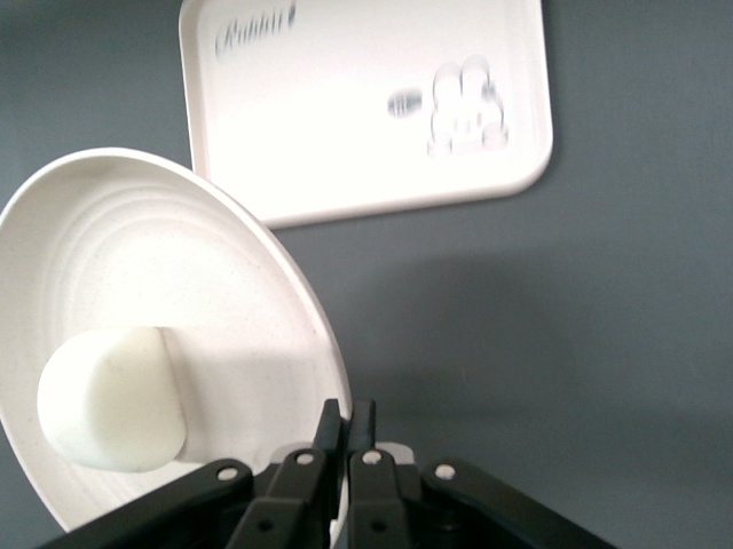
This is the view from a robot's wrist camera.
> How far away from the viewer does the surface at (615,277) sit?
It's 29.6cm away.
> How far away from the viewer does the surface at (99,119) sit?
It's 45.0cm away.
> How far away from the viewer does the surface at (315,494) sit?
It's 10.5cm away.
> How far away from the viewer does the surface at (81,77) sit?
It's 45.5cm away.
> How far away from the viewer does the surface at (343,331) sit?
It's 36.7cm away.
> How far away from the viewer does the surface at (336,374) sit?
It's 14.6cm away.
